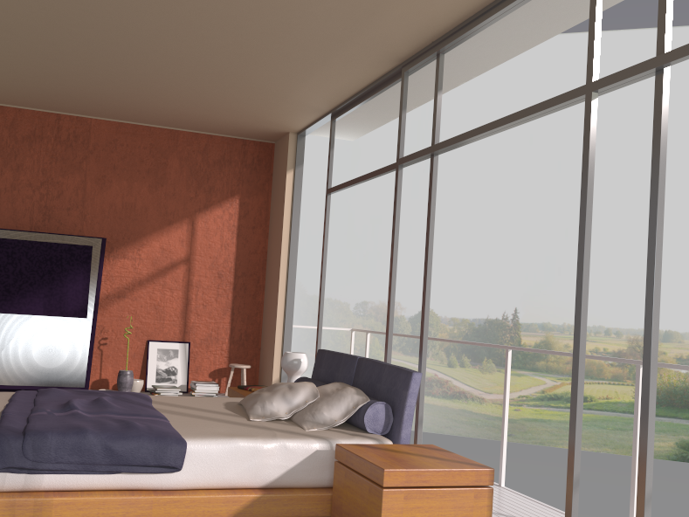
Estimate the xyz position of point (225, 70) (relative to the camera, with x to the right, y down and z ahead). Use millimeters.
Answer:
(-971, -1536, 6334)

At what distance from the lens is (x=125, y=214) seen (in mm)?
8283

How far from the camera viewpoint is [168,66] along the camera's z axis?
6329 millimetres

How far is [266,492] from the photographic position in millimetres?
3909

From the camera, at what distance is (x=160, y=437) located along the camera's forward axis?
149 inches

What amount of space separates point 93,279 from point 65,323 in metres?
0.51

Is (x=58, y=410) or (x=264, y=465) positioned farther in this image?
(x=58, y=410)

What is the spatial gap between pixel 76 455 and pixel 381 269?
2211 cm

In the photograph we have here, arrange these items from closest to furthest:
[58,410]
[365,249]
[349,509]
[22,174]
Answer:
[349,509], [58,410], [22,174], [365,249]

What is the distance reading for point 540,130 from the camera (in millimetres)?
24314

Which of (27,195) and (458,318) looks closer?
(27,195)

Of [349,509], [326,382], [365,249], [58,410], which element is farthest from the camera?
[365,249]

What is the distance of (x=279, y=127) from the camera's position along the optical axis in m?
8.17

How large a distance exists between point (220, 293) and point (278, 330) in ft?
2.82

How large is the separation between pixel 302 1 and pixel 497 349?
20.4m

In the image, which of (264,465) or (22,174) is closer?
(264,465)

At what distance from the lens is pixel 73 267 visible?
25.2ft

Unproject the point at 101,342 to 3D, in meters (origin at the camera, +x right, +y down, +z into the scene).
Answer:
(-2.58, 0.89, 8.14)

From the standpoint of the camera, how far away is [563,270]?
23.7 metres

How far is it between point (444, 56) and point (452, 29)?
29 cm

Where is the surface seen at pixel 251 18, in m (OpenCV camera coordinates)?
(-0.62, -1.60, 5.18)

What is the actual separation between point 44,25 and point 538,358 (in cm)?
2043

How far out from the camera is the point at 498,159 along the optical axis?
80.9 feet
